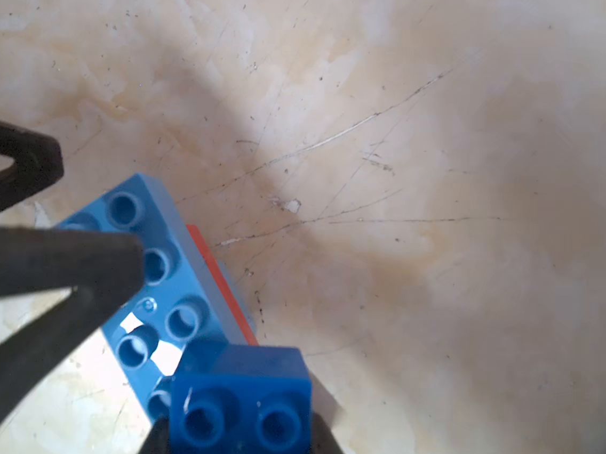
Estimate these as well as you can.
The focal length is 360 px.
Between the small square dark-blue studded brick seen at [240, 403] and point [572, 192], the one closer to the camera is the small square dark-blue studded brick seen at [240, 403].
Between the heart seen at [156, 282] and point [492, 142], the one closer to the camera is the heart seen at [156, 282].
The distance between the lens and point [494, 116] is 0.191 m.
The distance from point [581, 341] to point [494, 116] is 0.105 m.
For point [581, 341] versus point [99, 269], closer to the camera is point [99, 269].
